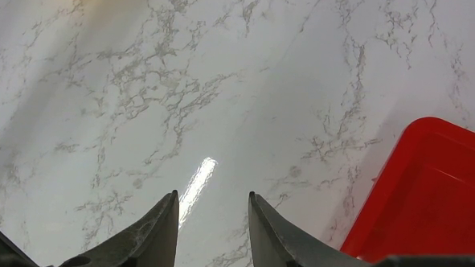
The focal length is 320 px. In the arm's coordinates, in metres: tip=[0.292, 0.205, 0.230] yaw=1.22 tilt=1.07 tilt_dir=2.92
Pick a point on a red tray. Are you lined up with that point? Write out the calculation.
Red tray: at (419, 209)
Where the gripper would land if lowered straight down: (259, 210)
Gap right in the picture: about 0.162 m
Gap up in the picture: about -0.003 m
Picture right, in the arm's axes = (cos(yaw), sin(yaw)) = (cos(1.22), sin(1.22)) = (0.344, 0.939)
Picture up, in the arm's axes = (-sin(yaw), cos(yaw)) = (-0.939, 0.344)
Move = gap right * picture right + gap up * picture up = 0.162 * (0.344, 0.939) + (-0.003) * (-0.939, 0.344) = (0.059, 0.151) m
Target = tip + move = (0.292, 0.205) + (0.059, 0.151) = (0.351, 0.356) m
Length of the move = sqrt(0.059^2 + 0.151^2) = 0.162 m
Lined up (within 0.02 m)? 0.162 >= 0.02, so no
